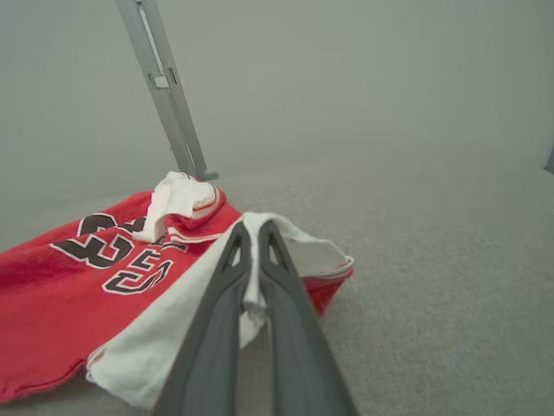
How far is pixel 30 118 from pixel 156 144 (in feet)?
1.03

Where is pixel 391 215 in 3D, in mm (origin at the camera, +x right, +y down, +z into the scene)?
(112, 8, 295)

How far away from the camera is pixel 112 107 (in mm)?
641

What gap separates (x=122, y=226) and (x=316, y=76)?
54.7 cm

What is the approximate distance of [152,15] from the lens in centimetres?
55.7

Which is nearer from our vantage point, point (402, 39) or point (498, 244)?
point (498, 244)

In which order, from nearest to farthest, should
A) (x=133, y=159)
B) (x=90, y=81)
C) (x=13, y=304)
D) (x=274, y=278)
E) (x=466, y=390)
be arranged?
(x=274, y=278)
(x=466, y=390)
(x=13, y=304)
(x=90, y=81)
(x=133, y=159)

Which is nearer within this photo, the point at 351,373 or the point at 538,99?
the point at 351,373

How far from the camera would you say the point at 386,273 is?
236 millimetres

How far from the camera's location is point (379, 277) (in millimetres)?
234

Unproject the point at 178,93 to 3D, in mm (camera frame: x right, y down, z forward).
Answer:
(-233, -272, 653)

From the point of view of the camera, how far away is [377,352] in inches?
7.36

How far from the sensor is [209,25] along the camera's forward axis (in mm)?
582

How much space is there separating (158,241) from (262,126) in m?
0.51

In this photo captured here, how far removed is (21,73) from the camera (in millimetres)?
572

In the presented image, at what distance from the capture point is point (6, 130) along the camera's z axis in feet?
2.08

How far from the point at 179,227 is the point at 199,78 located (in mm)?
494

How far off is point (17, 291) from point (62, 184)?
2.076ft

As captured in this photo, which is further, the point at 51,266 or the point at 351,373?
the point at 51,266

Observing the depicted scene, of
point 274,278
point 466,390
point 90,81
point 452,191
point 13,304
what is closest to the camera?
point 274,278

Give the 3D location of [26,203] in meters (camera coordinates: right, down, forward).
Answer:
(-0.739, -0.014, 0.753)

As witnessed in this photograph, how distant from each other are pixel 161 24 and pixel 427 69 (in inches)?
23.43

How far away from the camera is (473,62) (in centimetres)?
67.5
